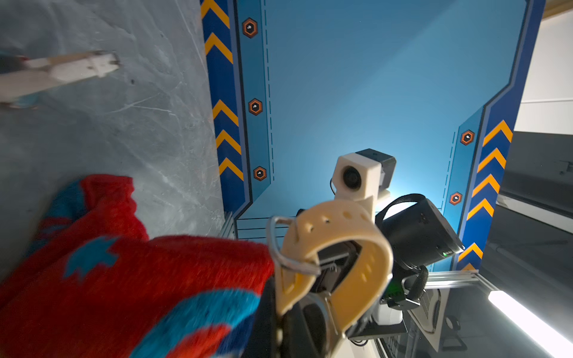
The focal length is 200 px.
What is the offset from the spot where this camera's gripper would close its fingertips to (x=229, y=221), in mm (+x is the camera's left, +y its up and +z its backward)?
(164, -87, -546)

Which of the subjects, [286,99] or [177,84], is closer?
[177,84]

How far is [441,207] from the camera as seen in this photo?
2.293ft

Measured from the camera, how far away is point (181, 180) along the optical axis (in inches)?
13.37

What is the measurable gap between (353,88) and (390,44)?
0.475ft

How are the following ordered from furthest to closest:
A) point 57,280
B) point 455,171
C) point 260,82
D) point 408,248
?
point 455,171
point 260,82
point 408,248
point 57,280

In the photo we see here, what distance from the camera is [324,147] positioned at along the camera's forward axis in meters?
0.646

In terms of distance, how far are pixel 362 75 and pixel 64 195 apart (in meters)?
0.666

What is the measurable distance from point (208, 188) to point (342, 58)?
1.652 ft

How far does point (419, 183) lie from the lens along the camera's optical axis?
0.677 m

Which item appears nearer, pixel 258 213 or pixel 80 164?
pixel 80 164

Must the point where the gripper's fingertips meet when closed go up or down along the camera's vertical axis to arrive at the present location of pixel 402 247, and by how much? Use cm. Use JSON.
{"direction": "down", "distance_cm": 2.4}

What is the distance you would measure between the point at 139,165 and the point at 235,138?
410mm

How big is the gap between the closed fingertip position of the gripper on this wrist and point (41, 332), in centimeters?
12.4

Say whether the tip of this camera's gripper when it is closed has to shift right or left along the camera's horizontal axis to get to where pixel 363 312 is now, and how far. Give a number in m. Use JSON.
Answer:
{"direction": "right", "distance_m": 0.033}

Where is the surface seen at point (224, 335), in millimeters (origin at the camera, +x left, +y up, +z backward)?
(34, -90, -121)

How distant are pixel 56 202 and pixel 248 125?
512 millimetres

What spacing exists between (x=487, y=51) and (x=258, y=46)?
25.97 inches

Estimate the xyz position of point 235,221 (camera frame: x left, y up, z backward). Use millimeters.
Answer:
(158, -152, -709)

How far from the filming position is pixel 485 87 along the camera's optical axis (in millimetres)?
602

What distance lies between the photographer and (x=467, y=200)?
0.692m

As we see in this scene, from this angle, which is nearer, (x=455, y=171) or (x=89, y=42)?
(x=89, y=42)

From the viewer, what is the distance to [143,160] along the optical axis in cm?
24.8

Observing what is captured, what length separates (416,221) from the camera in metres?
0.217

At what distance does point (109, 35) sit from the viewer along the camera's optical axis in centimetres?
20.3

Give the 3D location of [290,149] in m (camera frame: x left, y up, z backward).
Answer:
(-0.034, 0.079, -0.647)

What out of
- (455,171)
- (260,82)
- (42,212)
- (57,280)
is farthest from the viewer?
(455,171)
